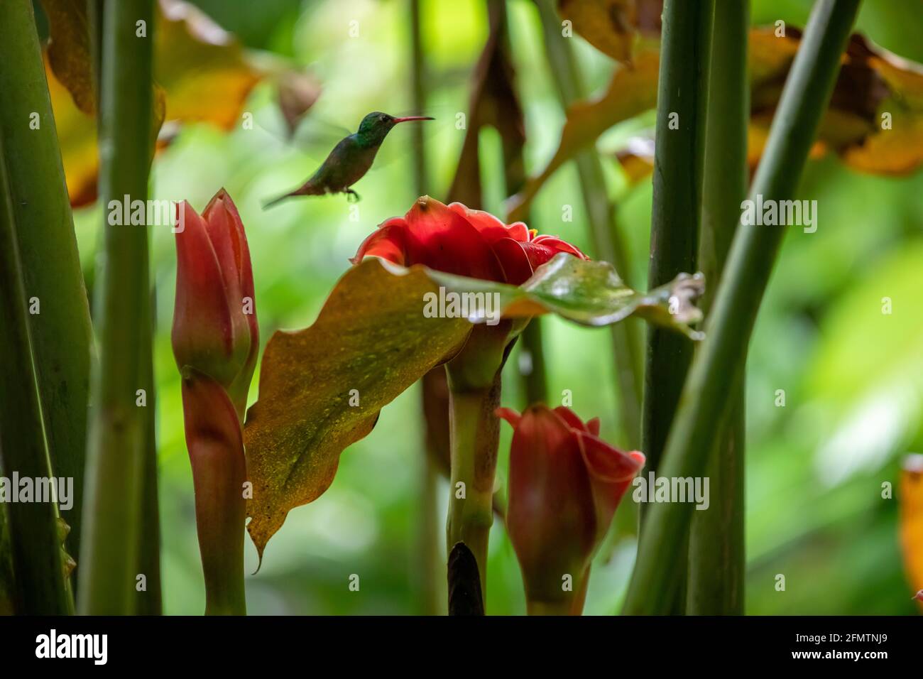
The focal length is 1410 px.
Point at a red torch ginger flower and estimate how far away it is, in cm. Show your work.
Pixel: (216, 386)
Edges: (212, 200), (224, 611)
Size in pixels = sqrt((224 - 212)**2 + (611 - 200)**2) = 411 px
Actual size ~ 21.9 cm
Distance = focal length * actual size / size in pixels = 1410 * 21.9 / 411 = 75.1 cm
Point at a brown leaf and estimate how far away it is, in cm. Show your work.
Pixel: (326, 378)
Edges: (249, 530), (424, 270)
Size in pixels = sqrt((424 - 249)**2 + (530 - 270)**2) = 313 px
Actual size ~ 16.4 cm
Distance = focal length * actual size / size in pixels = 1410 * 16.4 / 313 = 73.9 cm
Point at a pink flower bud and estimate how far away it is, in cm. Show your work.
Pixel: (216, 297)
Edges: (216, 194), (240, 417)
Size in pixels = sqrt((240 - 216)**2 + (417 - 194)**2) = 224 px
Actual size ~ 12.1 cm
Distance = focal length * actual size / size in pixels = 1410 * 12.1 / 224 = 76.2 cm
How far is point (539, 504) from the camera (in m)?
0.752
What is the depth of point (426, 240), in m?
0.774
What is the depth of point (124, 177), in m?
0.614
